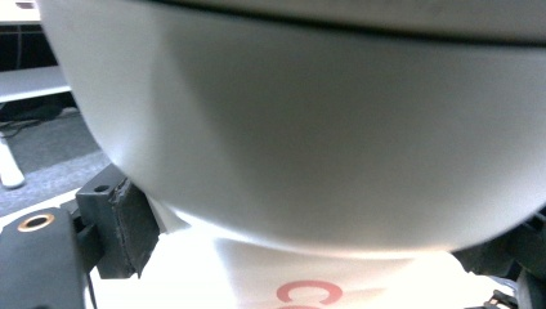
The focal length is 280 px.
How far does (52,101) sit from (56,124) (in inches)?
6.12

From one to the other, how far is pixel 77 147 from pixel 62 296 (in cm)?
194.0

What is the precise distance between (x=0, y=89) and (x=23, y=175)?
1.560ft

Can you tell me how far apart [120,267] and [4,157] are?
1.884 m

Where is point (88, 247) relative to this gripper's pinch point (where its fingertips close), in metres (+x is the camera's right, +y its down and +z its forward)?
(-0.057, 0.022, -0.041)

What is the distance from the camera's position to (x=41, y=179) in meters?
1.397

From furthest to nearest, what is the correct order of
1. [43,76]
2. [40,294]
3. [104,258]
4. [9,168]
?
[43,76], [9,168], [104,258], [40,294]

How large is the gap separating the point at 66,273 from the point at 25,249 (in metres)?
0.013

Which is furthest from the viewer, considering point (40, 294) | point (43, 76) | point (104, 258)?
point (43, 76)

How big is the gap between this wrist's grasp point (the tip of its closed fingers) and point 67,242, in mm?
77

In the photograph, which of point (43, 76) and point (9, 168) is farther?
point (43, 76)

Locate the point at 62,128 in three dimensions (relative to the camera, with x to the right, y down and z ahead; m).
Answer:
(-1.338, -0.169, 1.759)

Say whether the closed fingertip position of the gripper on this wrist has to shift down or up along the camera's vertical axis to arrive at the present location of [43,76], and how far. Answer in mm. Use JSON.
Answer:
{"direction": "up", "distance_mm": 453}

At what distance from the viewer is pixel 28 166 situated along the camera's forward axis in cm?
145.0

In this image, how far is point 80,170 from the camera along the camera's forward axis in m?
1.489

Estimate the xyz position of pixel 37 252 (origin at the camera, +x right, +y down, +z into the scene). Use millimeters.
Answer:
(-51, 21, 60)

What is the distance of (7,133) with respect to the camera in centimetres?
161.7

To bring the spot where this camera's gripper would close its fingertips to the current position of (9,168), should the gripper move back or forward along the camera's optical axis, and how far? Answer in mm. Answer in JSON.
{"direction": "forward", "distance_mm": 1280}

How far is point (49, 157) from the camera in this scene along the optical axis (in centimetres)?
152.9

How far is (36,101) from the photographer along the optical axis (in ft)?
5.635

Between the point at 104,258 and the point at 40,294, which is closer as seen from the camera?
the point at 40,294

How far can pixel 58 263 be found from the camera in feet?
0.190

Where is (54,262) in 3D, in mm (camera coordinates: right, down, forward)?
(-46, 23, 58)

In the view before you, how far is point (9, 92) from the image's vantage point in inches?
57.32

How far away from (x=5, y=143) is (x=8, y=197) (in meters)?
0.393

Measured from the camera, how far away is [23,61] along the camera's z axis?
1620 mm
